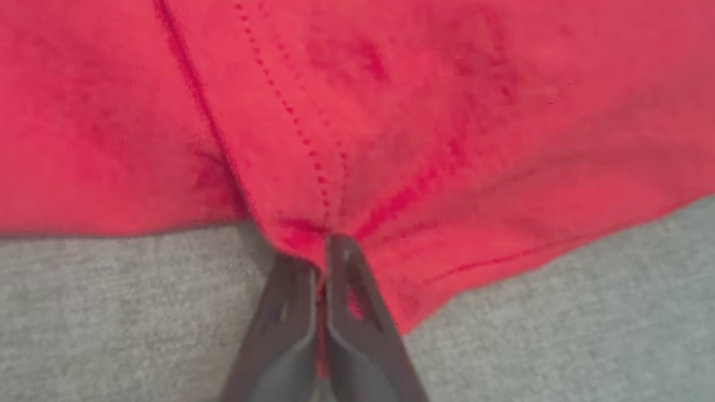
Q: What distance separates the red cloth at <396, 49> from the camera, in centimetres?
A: Roughly 9.9 centimetres from the viewpoint.
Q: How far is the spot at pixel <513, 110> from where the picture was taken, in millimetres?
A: 102 millimetres, roughly.
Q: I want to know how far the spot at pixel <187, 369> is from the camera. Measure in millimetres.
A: That's 88 millimetres.
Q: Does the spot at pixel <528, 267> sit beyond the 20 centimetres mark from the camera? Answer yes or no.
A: No.
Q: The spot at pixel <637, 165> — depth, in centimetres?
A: The depth is 11.7 centimetres.
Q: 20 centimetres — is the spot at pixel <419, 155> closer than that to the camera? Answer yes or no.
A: Yes.
